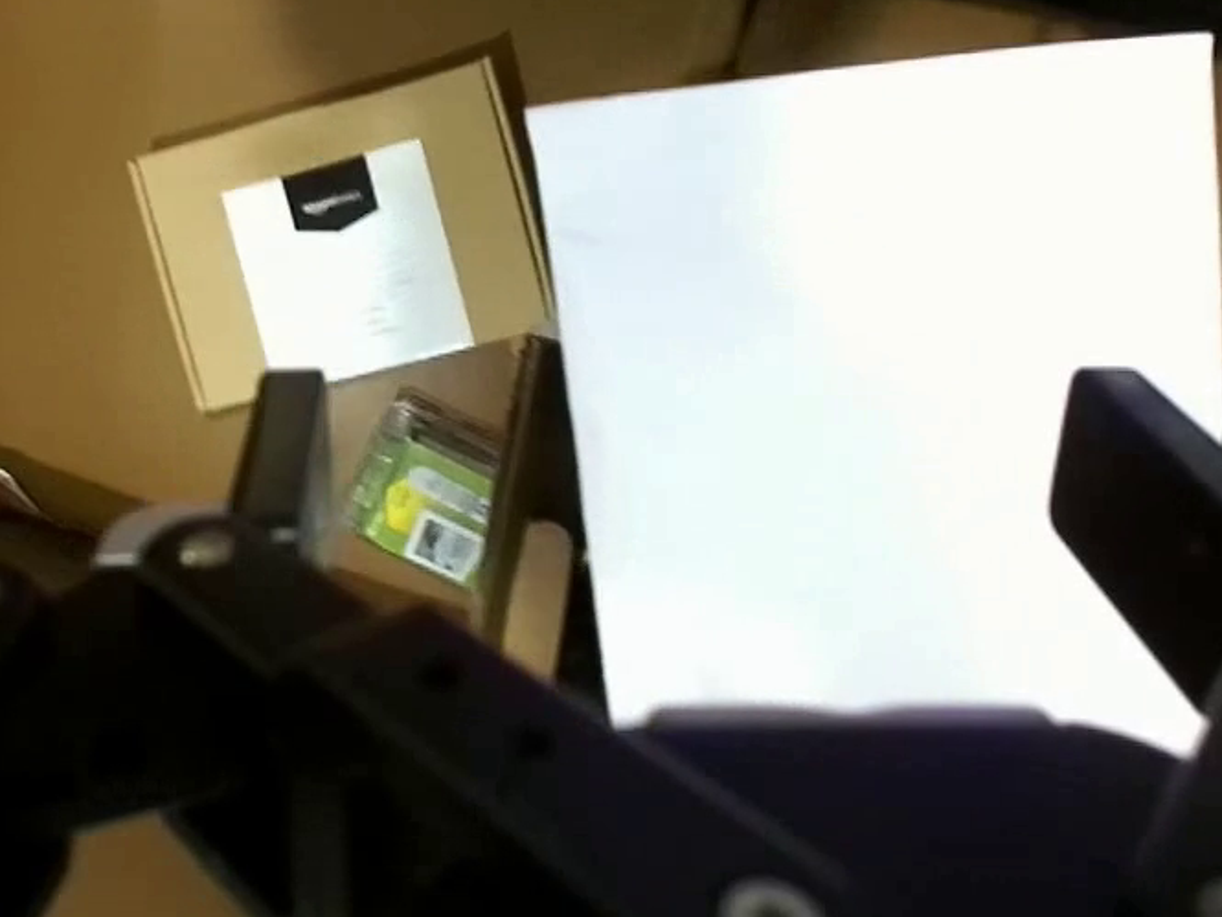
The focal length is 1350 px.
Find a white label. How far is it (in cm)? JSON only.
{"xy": [355, 294], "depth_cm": 81.4}
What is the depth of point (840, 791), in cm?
9.0
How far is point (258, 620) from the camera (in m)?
0.11
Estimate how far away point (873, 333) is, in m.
0.48
